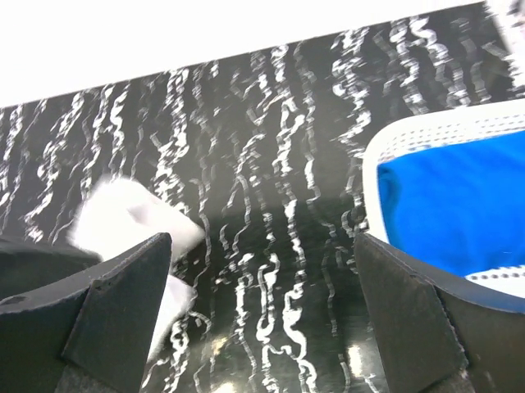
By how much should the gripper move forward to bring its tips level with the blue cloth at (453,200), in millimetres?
170 mm in the pointing direction.

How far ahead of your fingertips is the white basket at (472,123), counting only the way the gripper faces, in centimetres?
Roughly 26.3 cm ahead of the tips.

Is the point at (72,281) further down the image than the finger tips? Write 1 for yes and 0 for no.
1.

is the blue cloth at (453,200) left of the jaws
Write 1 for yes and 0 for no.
0

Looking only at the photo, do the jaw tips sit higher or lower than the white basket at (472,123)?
The jaw tips are lower in the photo.

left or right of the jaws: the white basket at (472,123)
I'm going with right.

